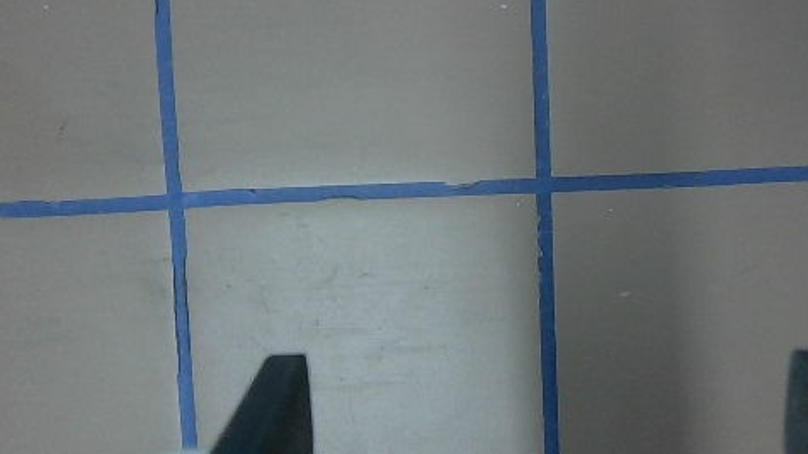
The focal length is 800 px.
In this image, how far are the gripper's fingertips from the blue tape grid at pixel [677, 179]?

37.2 cm

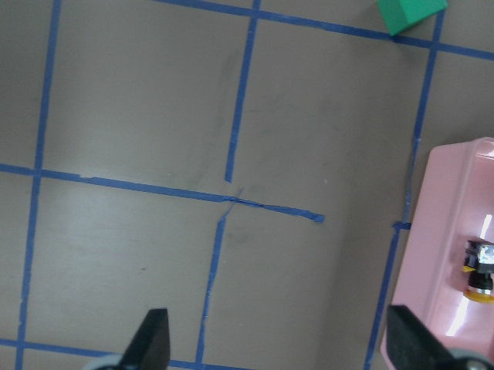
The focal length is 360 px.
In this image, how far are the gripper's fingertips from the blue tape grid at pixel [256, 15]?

39.3 cm

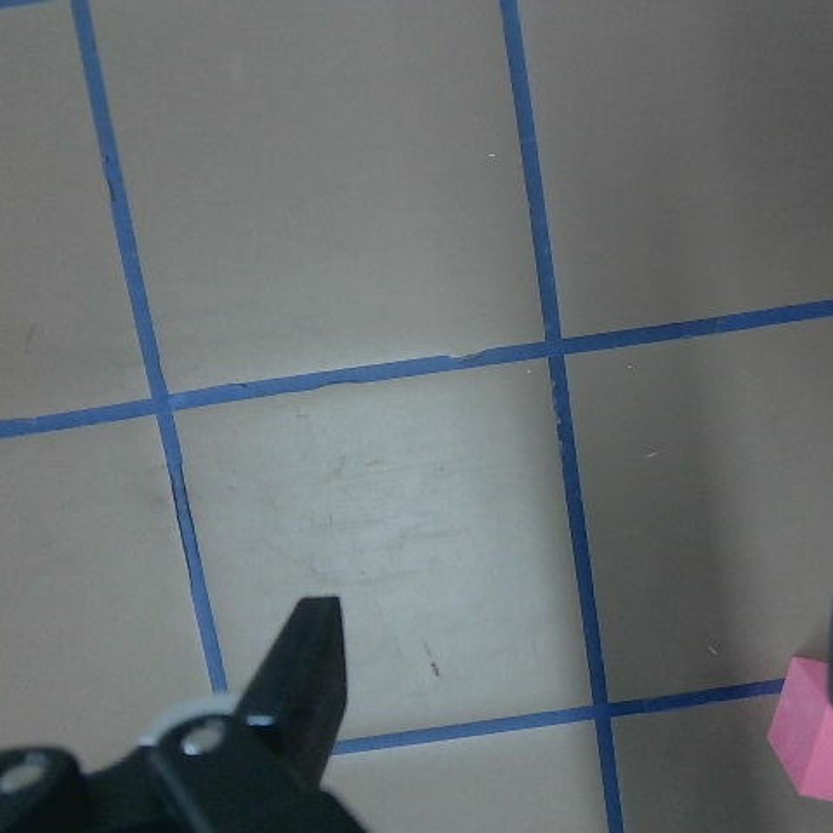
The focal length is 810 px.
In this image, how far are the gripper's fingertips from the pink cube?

37.3 cm

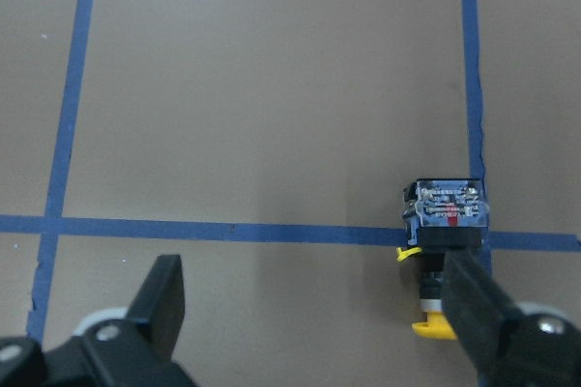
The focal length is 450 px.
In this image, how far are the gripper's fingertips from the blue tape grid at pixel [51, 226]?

16.7 cm

